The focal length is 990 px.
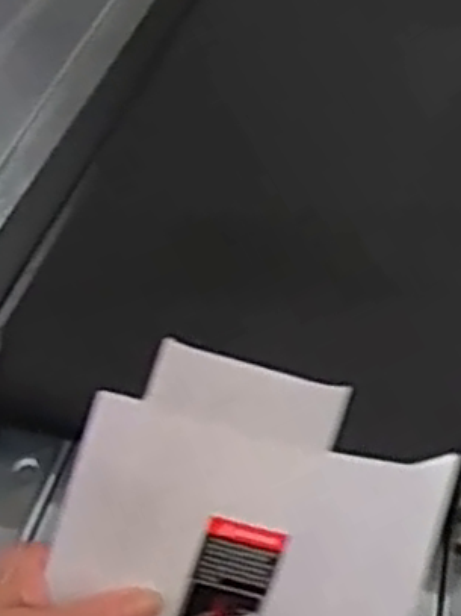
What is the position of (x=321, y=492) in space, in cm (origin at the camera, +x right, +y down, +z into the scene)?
(3.9, 7.8, 42.4)

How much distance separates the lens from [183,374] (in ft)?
1.31

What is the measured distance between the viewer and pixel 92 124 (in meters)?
1.02

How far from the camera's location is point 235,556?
16.69 inches

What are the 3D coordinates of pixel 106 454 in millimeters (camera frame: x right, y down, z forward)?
(-50, 59, 415)

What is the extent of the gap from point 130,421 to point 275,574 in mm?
92

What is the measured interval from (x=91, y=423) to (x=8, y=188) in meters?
0.72

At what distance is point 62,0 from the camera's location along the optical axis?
133.7cm

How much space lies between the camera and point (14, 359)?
2.744ft

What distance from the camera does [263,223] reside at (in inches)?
36.27

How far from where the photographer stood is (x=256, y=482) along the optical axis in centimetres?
42.1

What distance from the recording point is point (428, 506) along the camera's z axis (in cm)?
44.3

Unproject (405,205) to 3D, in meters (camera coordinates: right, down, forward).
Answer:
(0.162, -0.095, 0.893)

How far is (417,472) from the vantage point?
0.43 metres
